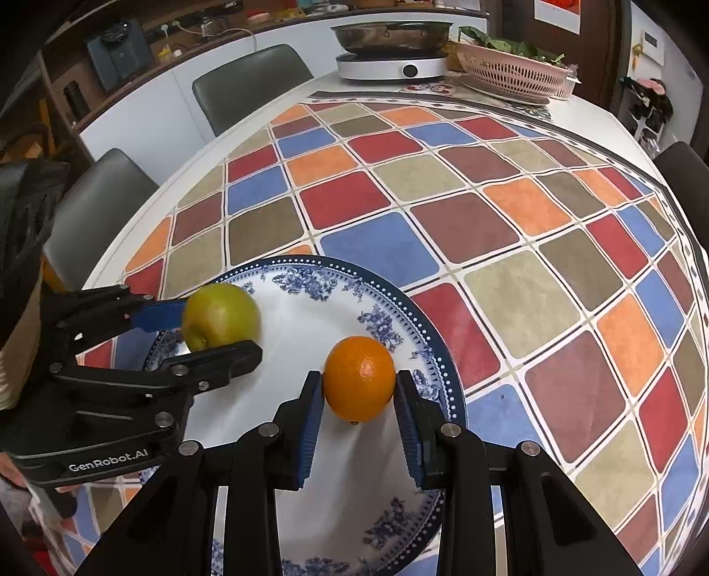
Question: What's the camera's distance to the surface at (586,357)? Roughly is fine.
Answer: 5 in

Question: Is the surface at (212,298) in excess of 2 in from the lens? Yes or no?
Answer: Yes

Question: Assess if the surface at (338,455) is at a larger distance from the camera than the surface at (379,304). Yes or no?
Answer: No

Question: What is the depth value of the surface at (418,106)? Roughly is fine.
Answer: 13 in

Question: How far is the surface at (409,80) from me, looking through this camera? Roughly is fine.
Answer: 16 in

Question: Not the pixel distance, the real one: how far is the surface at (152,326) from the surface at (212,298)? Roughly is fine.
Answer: 2 in

